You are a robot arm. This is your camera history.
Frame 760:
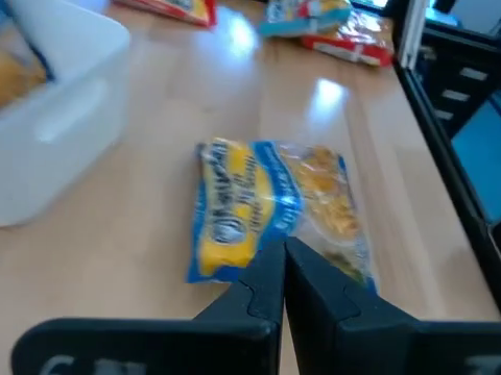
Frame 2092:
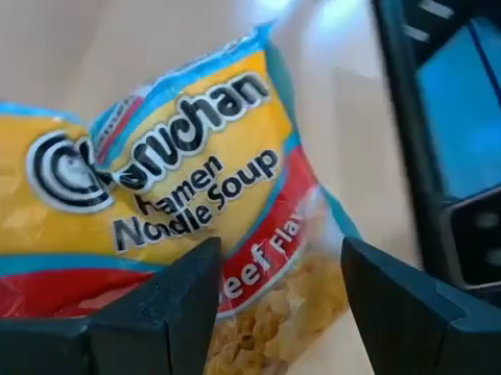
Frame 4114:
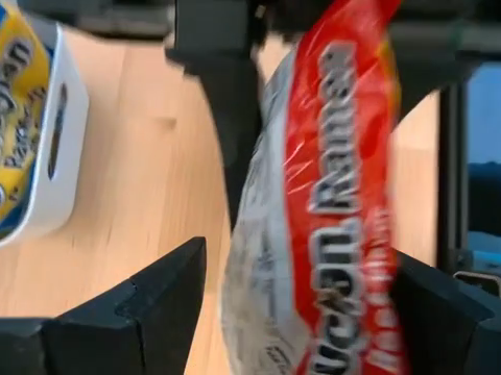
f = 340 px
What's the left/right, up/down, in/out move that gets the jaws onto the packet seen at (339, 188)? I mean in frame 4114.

Right: 1.0 cm, up: 3.0 cm, back: 2.5 cm

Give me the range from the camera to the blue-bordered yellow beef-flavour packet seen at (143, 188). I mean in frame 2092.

10.5 cm

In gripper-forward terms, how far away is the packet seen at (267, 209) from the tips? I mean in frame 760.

10.1 cm

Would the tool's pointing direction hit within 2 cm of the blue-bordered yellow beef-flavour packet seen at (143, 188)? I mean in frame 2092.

No

